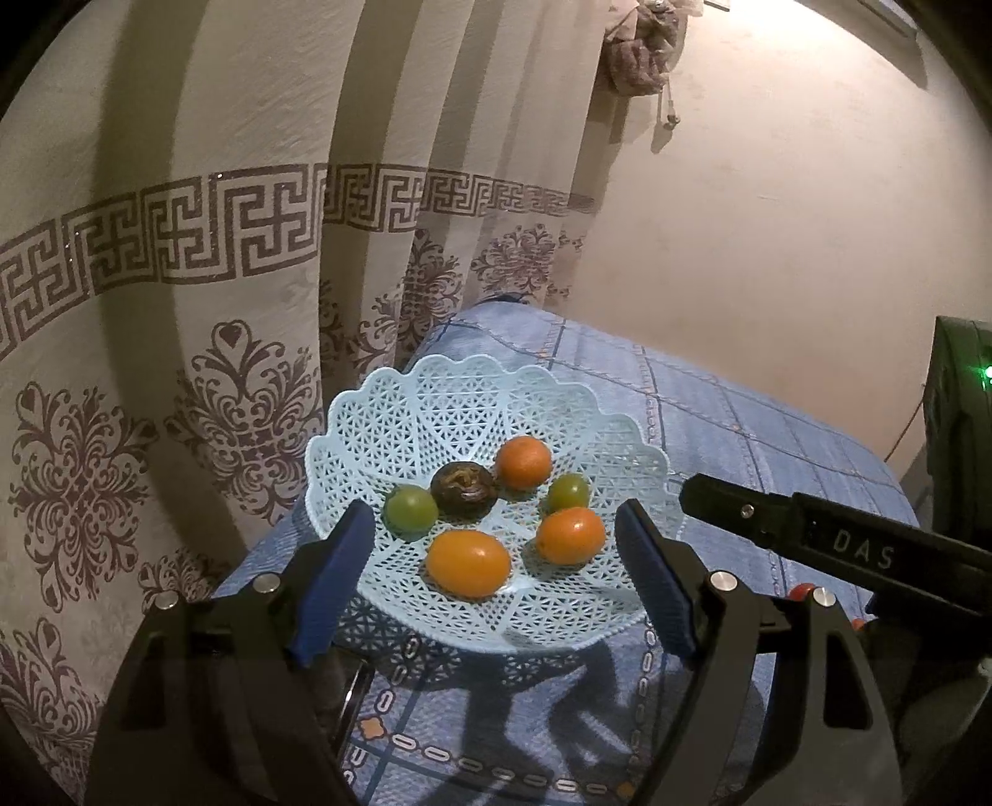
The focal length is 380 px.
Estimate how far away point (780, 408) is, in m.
0.49
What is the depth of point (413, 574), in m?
0.19
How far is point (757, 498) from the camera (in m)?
0.12
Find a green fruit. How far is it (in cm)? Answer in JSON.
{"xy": [570, 491], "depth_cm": 23.6}
